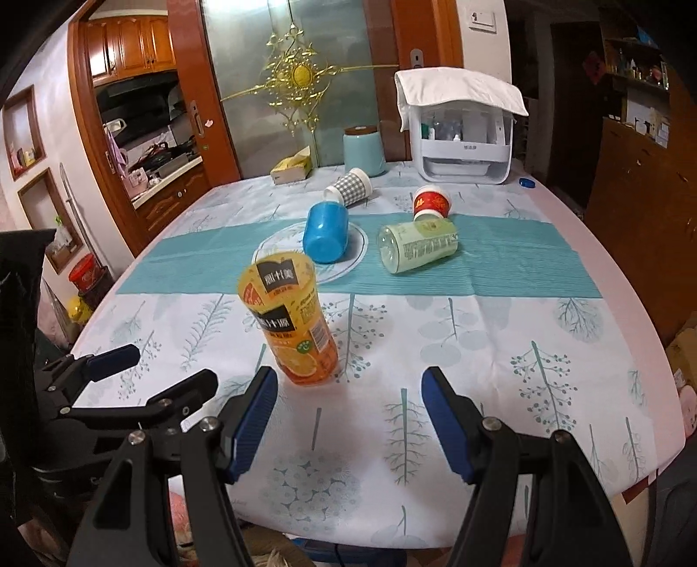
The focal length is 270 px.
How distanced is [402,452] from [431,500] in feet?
0.175

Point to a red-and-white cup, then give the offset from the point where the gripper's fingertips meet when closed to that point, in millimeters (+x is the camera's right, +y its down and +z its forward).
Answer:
[431,202], offset (134, -198, 273)

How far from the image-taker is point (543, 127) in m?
1.919

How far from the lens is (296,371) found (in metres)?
0.240

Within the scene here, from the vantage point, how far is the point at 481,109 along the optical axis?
1.446 ft

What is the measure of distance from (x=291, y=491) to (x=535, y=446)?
205 millimetres

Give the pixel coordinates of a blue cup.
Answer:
(326, 233)

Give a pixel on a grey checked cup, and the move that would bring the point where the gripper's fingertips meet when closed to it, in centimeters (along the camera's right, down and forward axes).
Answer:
(351,188), offset (0.3, -26.4, 37.9)

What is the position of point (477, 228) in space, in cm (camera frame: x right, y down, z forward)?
(23.4, -13.2, 43.7)

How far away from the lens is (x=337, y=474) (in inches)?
7.80

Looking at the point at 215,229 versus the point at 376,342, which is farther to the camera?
the point at 215,229

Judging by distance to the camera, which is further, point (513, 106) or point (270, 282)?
point (513, 106)

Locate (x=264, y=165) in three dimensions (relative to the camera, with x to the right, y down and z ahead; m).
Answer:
(-0.304, -0.484, 0.832)

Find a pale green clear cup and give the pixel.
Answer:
(416, 244)

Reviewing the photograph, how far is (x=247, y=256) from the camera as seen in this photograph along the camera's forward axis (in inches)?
18.10

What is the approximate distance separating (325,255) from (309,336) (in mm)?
202

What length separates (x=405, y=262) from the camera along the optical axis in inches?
13.34

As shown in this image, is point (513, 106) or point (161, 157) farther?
point (161, 157)

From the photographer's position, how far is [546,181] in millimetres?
2310

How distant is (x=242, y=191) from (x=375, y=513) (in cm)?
85.5

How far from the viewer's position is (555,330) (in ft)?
0.863
